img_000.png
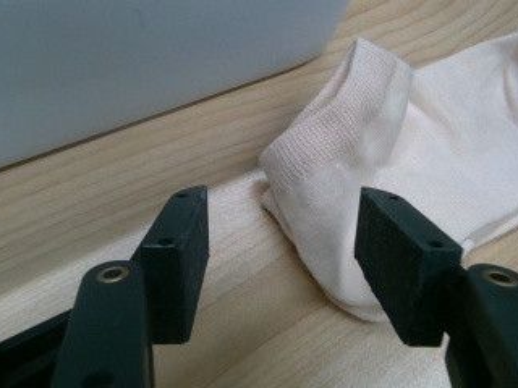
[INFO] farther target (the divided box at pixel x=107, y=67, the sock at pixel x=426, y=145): sock
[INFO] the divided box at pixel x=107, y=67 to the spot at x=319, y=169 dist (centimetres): 7.7
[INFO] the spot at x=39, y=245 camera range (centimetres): 11.4
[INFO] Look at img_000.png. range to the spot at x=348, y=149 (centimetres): 12.5
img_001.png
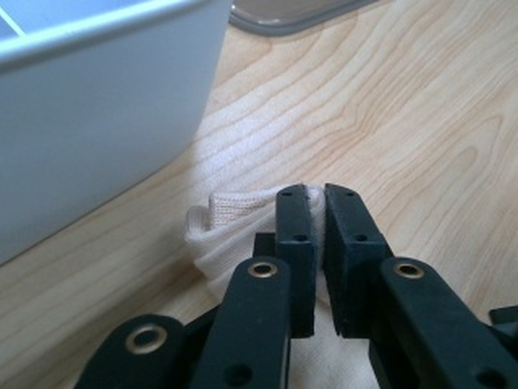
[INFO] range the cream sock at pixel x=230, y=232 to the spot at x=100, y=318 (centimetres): 4.9
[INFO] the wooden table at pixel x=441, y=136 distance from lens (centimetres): 19.9
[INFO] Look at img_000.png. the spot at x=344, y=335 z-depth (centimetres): 11.7
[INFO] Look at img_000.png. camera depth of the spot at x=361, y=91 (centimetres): 12.6
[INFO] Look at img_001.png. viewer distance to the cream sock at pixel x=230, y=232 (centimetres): 10.9
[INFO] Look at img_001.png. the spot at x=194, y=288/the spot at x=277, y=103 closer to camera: spot at x=194, y=288
